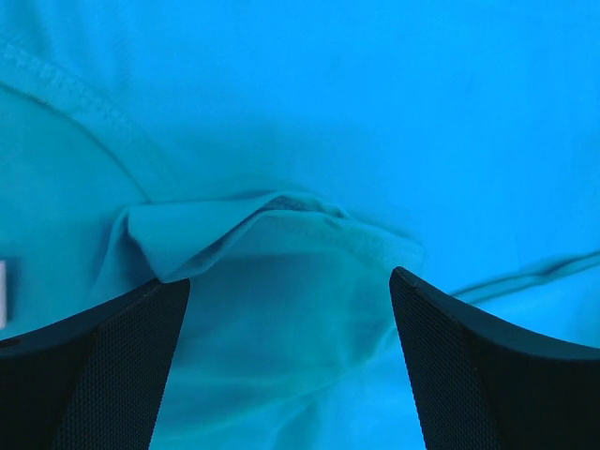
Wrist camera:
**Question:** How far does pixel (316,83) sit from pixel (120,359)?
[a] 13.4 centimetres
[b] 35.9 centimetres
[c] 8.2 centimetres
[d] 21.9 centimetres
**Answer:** a

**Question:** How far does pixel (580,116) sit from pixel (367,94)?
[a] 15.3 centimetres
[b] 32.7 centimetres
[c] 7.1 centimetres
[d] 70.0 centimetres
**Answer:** a

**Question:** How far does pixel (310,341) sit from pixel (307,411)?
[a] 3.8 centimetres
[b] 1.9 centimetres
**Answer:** a

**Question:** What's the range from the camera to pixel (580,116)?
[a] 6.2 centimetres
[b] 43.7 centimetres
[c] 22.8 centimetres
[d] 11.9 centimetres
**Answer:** c

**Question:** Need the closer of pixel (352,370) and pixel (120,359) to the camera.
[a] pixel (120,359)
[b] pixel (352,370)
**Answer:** a

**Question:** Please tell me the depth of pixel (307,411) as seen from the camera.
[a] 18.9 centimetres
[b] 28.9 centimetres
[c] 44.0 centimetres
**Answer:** a

